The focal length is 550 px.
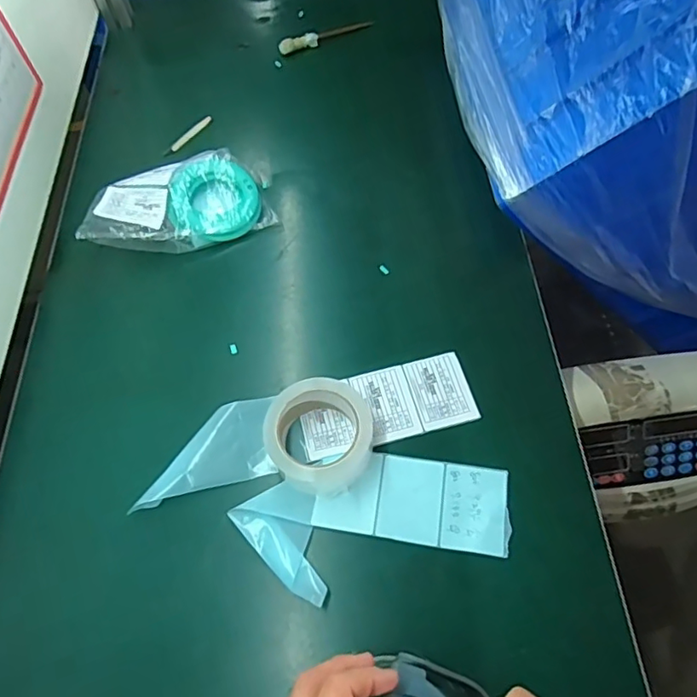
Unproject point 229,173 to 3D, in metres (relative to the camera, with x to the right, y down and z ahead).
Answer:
(-0.152, -0.225, 0.708)

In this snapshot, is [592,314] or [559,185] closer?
[559,185]

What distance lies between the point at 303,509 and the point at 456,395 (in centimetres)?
19.8

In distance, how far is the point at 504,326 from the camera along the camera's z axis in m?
0.62

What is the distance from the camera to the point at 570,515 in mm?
524

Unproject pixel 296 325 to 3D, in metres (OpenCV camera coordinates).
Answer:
(-0.062, -0.028, 0.659)

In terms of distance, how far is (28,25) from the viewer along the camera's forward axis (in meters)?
0.70

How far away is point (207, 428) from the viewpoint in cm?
57.0

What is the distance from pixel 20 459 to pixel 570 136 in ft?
2.16

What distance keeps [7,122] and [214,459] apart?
17.78 inches

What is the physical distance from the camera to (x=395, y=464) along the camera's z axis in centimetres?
55.6

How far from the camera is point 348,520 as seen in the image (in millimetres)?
528

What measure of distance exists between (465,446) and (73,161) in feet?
2.12

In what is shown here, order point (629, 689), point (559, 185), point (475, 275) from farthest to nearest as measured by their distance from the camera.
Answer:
1. point (475, 275)
2. point (559, 185)
3. point (629, 689)

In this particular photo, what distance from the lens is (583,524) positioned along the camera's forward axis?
0.52m

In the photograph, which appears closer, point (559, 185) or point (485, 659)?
point (485, 659)

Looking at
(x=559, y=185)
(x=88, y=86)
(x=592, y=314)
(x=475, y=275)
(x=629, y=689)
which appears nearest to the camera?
(x=629, y=689)

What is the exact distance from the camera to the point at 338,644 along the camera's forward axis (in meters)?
0.48

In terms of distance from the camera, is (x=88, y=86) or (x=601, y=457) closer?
(x=601, y=457)

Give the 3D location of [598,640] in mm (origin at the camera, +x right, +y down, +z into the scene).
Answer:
(214, 249, 472)

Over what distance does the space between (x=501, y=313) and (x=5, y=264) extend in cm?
55.1

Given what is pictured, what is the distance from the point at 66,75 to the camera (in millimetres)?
777

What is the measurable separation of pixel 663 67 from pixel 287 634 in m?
0.62
